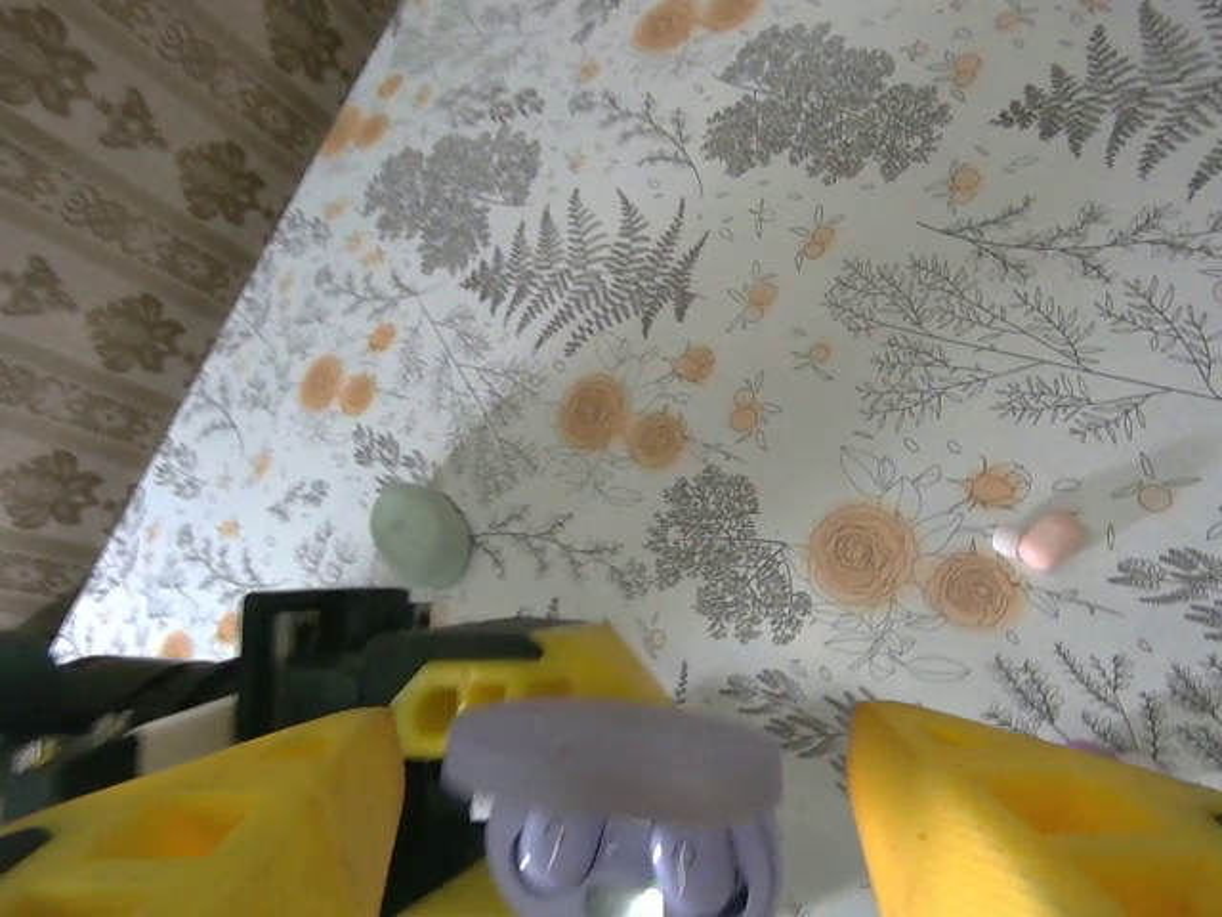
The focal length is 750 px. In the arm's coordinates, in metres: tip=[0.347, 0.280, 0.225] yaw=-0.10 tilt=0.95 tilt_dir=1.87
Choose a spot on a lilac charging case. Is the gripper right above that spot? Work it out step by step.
Lilac charging case: pixel (631, 768)
Going straight down, the gripper lands at: (710, 748)
Offset right in the image ≈ -0.010 m
Offset up in the image ≈ -0.003 m
Image right, in the arm's axes = (cos(yaw), sin(yaw)) = (cos(-0.10), sin(-0.10)) = (0.995, -0.100)
Image up, in the arm's axes = (-sin(yaw), cos(yaw)) = (0.100, 0.995)
Move = offset right × image right + offset up × image up = -0.010 × (0.995, -0.100) + (-0.003) × (0.100, 0.995) = (-0.010, -0.002) m
Target = tip + move = (0.347, 0.280) + (-0.010, -0.002) = (0.337, 0.278) m
Length of the move = √((-0.010)² + (-0.002)²) = 0.010 m
Lined up (within 0.02 m)? 0.010 < 0.02, so yes
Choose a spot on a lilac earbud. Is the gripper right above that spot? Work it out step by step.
Lilac earbud: pixel (694, 858)
Going straight down, the gripper lands at: (710, 748)
Offset right in the image ≈ -0.014 m
Offset up in the image ≈ -0.018 m
Image right, in the arm's axes = (cos(yaw), sin(yaw)) = (cos(-0.10), sin(-0.10)) = (0.995, -0.100)
Image up, in the arm's axes = (-sin(yaw), cos(yaw)) = (0.100, 0.995)
Move = offset right × image right + offset up × image up = -0.014 × (0.995, -0.100) + (-0.018) × (0.100, 0.995) = (-0.016, -0.017) m
Target = tip + move = (0.347, 0.280) + (-0.016, -0.017) = (0.331, 0.263) m
Length of the move = √((-0.016)² + (-0.017)²) = 0.023 m
Lined up (within 0.02 m)? 0.023 ≥ 0.02, so no
